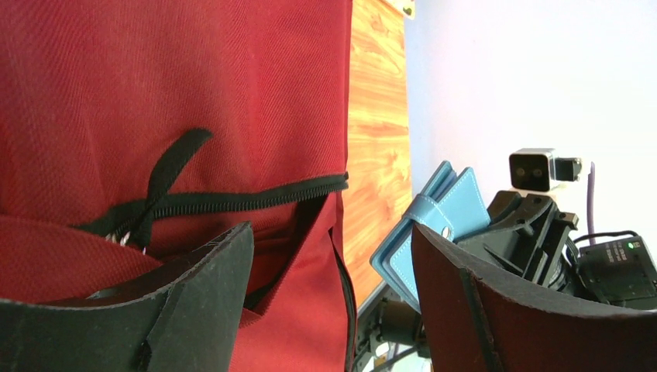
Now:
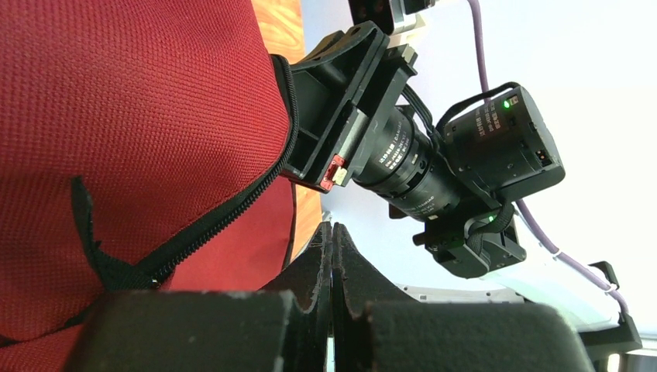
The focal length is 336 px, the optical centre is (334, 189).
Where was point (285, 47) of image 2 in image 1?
[390, 75]
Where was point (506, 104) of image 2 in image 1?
moved
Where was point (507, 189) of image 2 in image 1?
moved
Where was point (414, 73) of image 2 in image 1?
moved
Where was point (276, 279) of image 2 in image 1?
on the gripper
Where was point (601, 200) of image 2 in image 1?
out of view
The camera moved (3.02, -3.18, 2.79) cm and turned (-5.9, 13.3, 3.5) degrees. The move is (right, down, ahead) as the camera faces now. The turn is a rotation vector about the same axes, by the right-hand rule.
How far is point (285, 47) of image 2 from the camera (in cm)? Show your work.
In image 1: (390, 75)
Lens distortion: small
Without the rotation = (390, 75) rotated by (5.9, -13.3, -3.5) degrees = (304, 35)
Disparity in x = 304 - 285 = 19 px
Pixels from centre = 304 - 334 = -30 px
Depth = (focal length * move right - pixels from centre * move ahead) / disparity = (336 * 3.02 - (-30) * 2.79) / 19 = (1014.72 - (-83.7)) / 19 = 1098.42 / 19 = 57.8 cm
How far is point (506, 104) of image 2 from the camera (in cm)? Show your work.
In image 1: it moved, so can't triangulate
Depth by eye: about 20.2 cm
